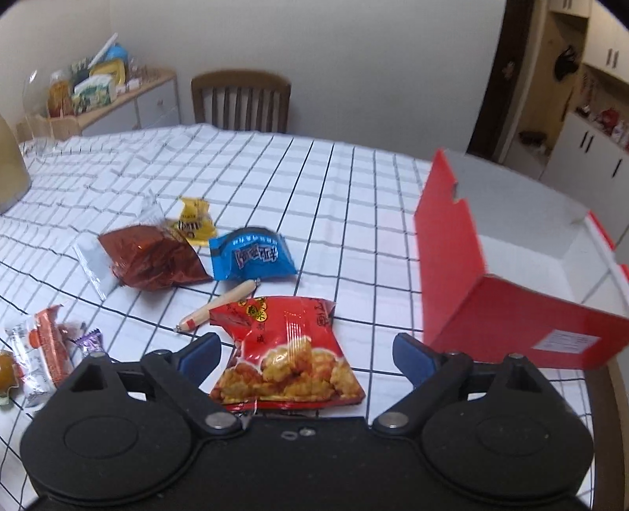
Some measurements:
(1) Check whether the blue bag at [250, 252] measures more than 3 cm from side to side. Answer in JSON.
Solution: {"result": true}
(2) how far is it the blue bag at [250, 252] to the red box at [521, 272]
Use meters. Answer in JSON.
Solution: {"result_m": 0.344}
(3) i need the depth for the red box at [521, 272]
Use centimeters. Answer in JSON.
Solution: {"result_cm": 31.8}
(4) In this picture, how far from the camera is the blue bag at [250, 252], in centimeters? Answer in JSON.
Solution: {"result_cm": 25.9}
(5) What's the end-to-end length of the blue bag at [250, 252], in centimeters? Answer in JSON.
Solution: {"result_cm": 7.3}
